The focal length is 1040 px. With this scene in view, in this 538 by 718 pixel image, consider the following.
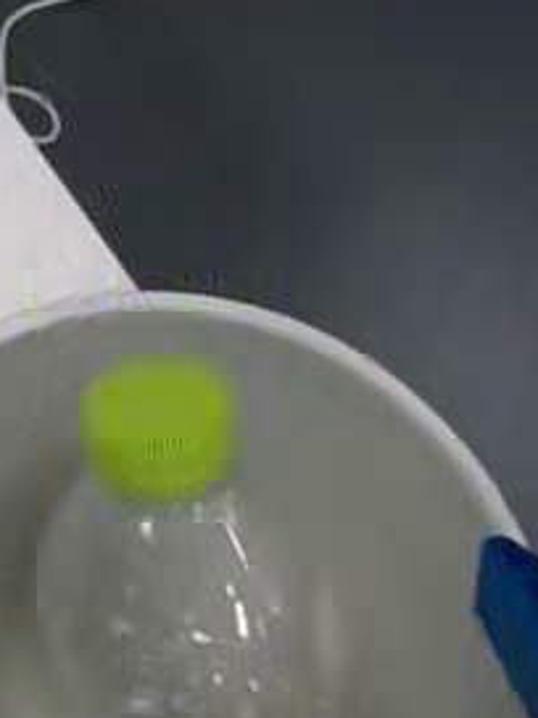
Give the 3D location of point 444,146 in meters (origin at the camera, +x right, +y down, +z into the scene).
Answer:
(0.226, -0.279, 1.367)

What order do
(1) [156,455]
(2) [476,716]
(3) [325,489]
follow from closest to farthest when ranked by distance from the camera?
(2) [476,716]
(1) [156,455]
(3) [325,489]

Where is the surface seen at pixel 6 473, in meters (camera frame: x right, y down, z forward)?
(-0.094, 0.041, 0.368)

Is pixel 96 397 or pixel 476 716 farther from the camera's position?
pixel 96 397

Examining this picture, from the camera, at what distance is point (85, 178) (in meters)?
1.327

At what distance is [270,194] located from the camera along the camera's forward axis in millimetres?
1337

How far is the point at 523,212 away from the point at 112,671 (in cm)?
110.2

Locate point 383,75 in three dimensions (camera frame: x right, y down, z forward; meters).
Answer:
(0.152, -0.381, 1.388)

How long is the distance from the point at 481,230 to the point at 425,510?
3.535 feet

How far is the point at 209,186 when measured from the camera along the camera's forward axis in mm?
1334

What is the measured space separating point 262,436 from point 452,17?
46.82 inches

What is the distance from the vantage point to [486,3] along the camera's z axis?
1.424 meters

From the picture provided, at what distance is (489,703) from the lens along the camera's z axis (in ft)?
0.963

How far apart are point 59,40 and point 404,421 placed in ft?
4.000

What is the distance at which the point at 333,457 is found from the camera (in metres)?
0.340

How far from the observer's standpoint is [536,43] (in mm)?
1413

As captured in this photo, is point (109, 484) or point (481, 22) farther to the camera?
point (481, 22)

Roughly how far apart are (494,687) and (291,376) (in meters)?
0.099

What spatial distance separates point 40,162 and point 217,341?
11.05 inches

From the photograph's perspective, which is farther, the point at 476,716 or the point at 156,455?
the point at 156,455

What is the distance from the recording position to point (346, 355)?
0.284 m

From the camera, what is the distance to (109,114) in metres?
1.349

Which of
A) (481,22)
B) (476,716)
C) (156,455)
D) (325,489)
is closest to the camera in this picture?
(476,716)
